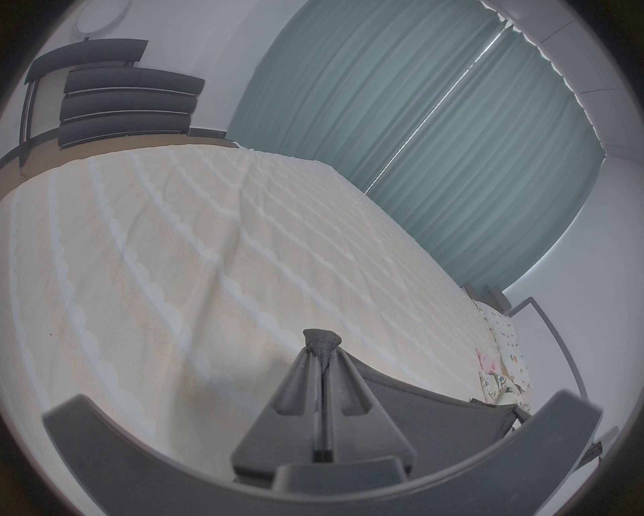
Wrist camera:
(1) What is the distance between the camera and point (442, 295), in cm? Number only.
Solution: 66.1
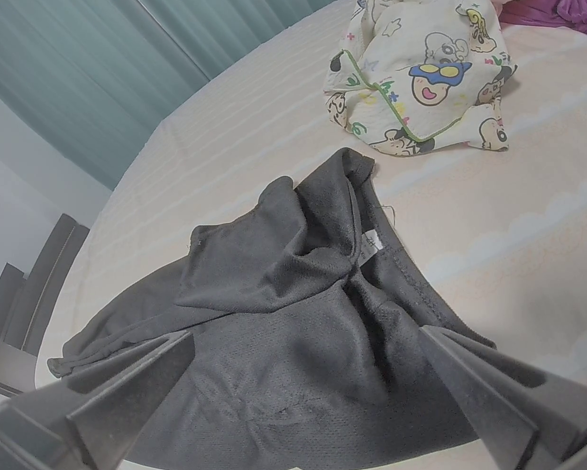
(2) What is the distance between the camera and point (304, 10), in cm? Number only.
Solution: 106.9
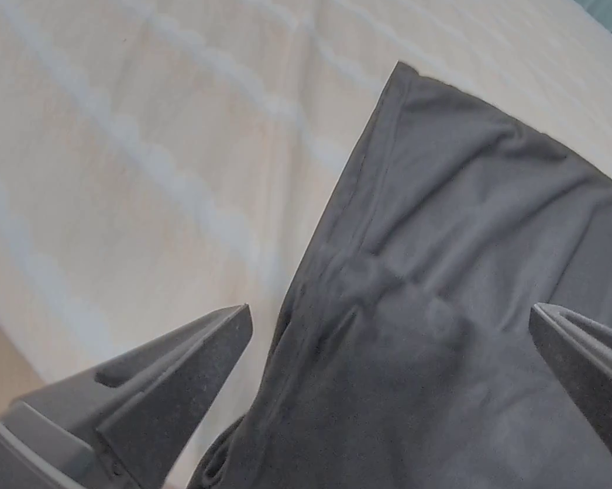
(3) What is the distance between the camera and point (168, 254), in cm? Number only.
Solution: 14.7
